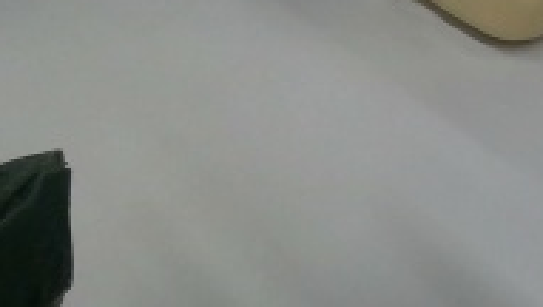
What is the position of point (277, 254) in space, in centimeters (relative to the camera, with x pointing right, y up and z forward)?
(0.2, -3.2, 19.9)

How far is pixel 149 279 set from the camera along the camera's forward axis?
0.193m

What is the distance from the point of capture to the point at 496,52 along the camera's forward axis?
262 mm

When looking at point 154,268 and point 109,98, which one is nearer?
point 154,268

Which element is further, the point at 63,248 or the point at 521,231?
the point at 521,231

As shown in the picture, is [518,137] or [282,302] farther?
[518,137]

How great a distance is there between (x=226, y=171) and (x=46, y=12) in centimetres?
12.1

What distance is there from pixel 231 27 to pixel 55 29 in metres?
0.076

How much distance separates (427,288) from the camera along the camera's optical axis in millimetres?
192

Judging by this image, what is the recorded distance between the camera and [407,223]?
208 millimetres

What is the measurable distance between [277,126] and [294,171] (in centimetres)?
2.2

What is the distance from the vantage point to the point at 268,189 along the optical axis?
0.215m

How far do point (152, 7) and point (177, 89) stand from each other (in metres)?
0.055

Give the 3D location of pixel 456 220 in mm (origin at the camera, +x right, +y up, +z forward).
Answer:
(62, -22, 209)

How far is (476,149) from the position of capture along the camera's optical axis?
228 mm

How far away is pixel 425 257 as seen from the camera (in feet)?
0.655

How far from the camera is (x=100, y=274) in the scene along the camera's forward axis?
0.636 feet

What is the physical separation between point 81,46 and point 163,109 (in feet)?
0.172

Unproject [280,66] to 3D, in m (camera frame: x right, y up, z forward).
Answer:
(0.003, 0.036, 0.254)

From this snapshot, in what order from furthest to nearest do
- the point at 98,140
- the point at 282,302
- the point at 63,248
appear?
the point at 98,140, the point at 282,302, the point at 63,248

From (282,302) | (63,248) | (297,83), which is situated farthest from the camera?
(297,83)

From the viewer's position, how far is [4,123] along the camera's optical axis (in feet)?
0.763

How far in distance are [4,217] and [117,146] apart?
6.09 inches
